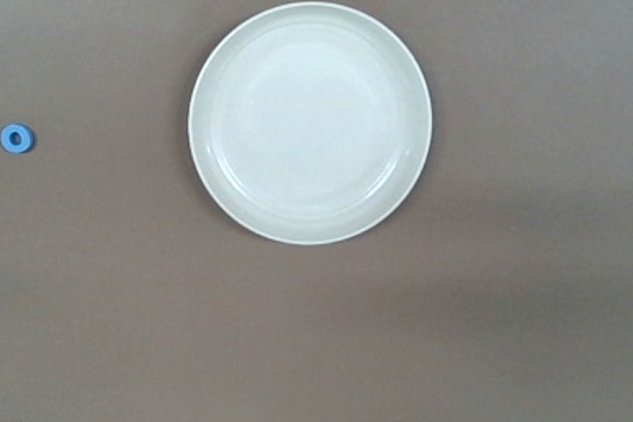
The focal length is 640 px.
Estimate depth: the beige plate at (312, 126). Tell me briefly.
The depth is 21.4 in.
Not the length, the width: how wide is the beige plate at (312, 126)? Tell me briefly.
7.9 in wide.
